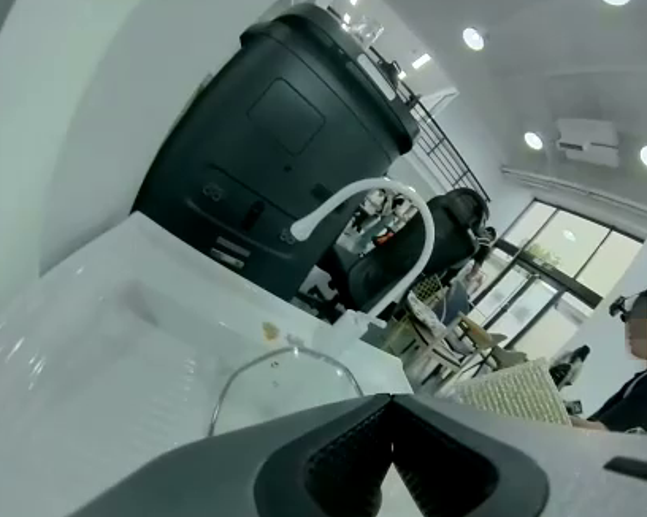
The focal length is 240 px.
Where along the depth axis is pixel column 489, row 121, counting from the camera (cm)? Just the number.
487.7
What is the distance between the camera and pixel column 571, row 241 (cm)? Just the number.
362.3
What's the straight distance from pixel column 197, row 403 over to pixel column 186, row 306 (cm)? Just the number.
15.0
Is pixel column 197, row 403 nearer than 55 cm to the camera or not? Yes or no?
yes
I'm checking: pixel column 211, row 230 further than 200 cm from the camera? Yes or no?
no
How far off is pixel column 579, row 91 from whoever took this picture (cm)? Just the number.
239.1
